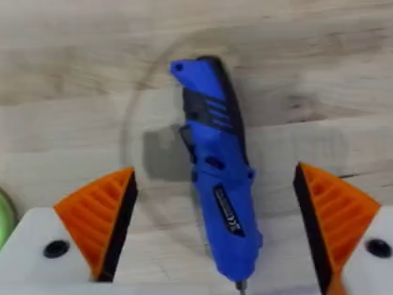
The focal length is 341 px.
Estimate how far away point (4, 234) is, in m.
0.313
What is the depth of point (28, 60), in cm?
30.6
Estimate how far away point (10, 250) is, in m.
0.147
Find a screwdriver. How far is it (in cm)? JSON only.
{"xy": [217, 175], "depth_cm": 28.7}
